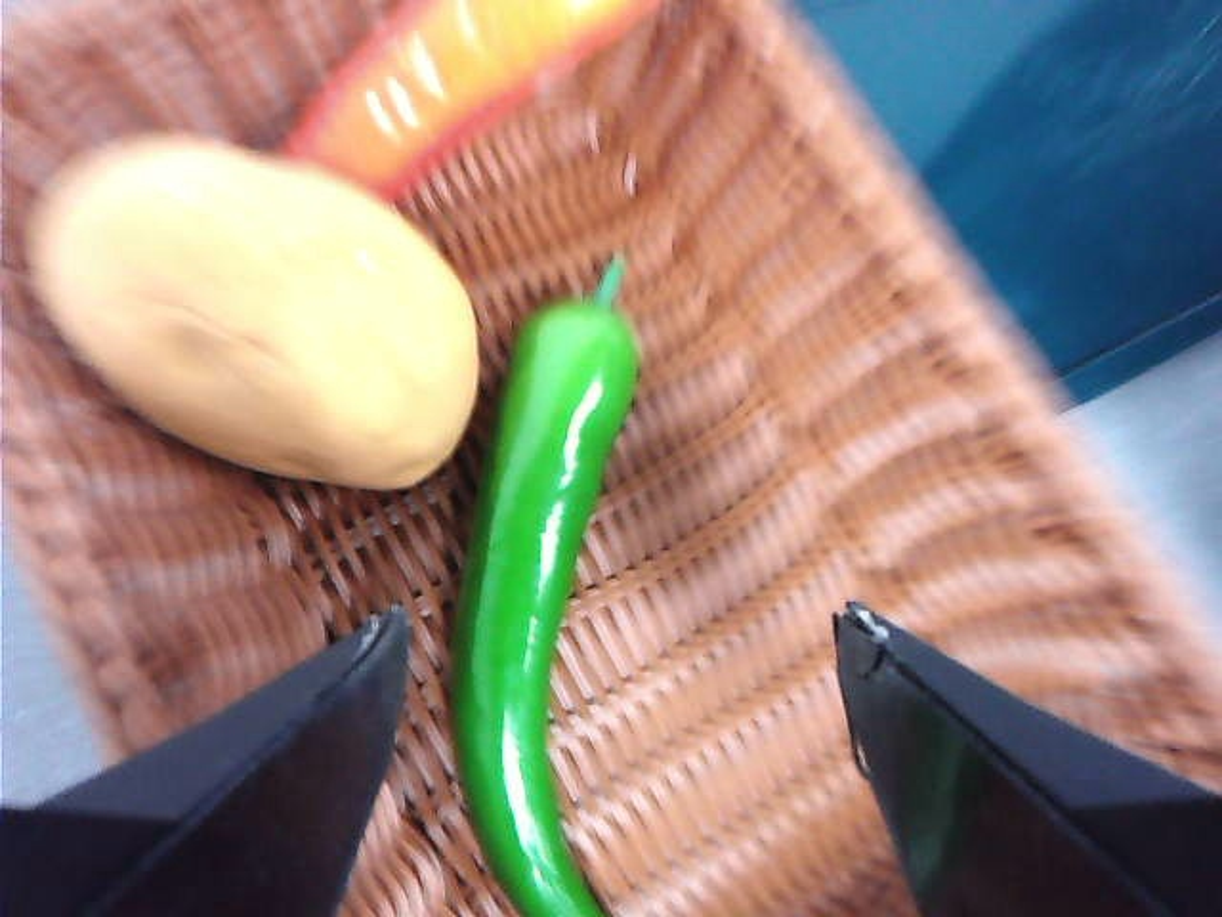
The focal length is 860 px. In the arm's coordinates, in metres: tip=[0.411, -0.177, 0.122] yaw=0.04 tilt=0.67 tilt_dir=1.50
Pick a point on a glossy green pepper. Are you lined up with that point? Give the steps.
Glossy green pepper: pixel (537, 575)
Spot straight below the gripper: (596, 676)
Gap right in the picture ≈ -0.015 m
Gap up in the picture ≈ 0.023 m
Picture right, in the arm's axes = (cos(yaw), sin(yaw)) = (cos(0.04), sin(0.04)) = (0.999, 0.040)
Picture up, in the arm's axes = (-sin(yaw), cos(yaw)) = (-0.040, 0.999)
Move = gap right · picture right + gap up · picture up = -0.015 · (0.999, 0.040) + 0.023 · (-0.040, 0.999) = (-0.016, 0.022) m
Target = tip + move = (0.411, -0.177) + (-0.016, 0.022) = (0.395, -0.155) m
Length of the move = √((-0.016)² + 0.022²) = 0.027 m
Lined up (within 0.02 m)? 0.027 ≥ 0.02, so no
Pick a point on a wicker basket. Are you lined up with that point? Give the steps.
Wicker basket: pixel (802, 480)
Spot straight below the gripper: (596, 676)
Gap right in the picture ≈ 0.059 m
Gap up in the picture ≈ 0.054 m
Picture right, in the arm's axes = (cos(yaw), sin(yaw)) = (cos(0.04), sin(0.04)) = (0.999, 0.040)
Picture up, in the arm's axes = (-sin(yaw), cos(yaw)) = (-0.040, 0.999)
Move = gap right · picture right + gap up · picture up = 0.059 · (0.999, 0.040) + 0.054 · (-0.040, 0.999) = (0.057, 0.056) m
Target = tip + move = (0.411, -0.177) + (0.057, 0.056) = (0.468, -0.121) m
Length of the move = √(0.057² + 0.056²) = 0.080 m
Lined up (within 0.02 m)? 0.080 ≥ 0.02, so no
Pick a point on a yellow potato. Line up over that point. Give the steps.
Yellow potato: pixel (251, 316)
Spot straight below the gripper: (596, 676)
Gap right in the picture ≈ -0.073 m
Gap up in the picture ≈ 0.069 m
Picture right, in the arm's axes = (cos(yaw), sin(yaw)) = (cos(0.04), sin(0.04)) = (0.999, 0.040)
Picture up, in the arm's axes = (-sin(yaw), cos(yaw)) = (-0.040, 0.999)
Move = gap right · picture right + gap up · picture up = -0.073 · (0.999, 0.040) + 0.069 · (-0.040, 0.999) = (-0.076, 0.066) m
Target = tip + move = (0.411, -0.177) + (-0.076, 0.066) = (0.335, -0.111) m
Length of the move = √((-0.076)² + 0.066²) = 0.101 m
Already lined up (within 0.02 m)? 0.101 ≥ 0.02, so no
